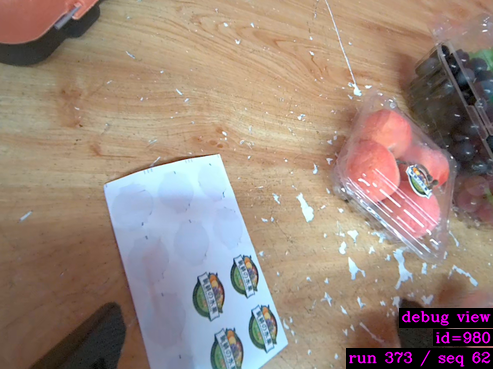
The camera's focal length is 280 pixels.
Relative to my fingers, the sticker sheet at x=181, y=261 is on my left.
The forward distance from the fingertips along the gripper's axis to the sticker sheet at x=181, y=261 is 56 mm.
